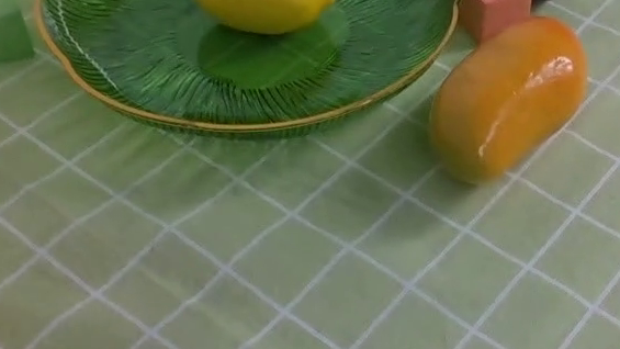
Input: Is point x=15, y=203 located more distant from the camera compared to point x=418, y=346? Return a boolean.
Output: true
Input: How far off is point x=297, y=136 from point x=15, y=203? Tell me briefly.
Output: The actual distance between point x=15, y=203 and point x=297, y=136 is close to 148 mm.
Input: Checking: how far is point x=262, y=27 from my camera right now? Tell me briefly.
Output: The camera sees point x=262, y=27 at a depth of 581 mm.
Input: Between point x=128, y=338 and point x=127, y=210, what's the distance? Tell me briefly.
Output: Point x=128, y=338 and point x=127, y=210 sit about 75 mm from each other.
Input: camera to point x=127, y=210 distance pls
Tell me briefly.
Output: Point x=127, y=210 is at a depth of 526 mm.
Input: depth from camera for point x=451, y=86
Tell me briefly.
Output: The distance between the lens and point x=451, y=86 is 515 mm.
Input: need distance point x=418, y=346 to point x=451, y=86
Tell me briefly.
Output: A straight line from point x=418, y=346 to point x=451, y=86 would be 139 mm long.
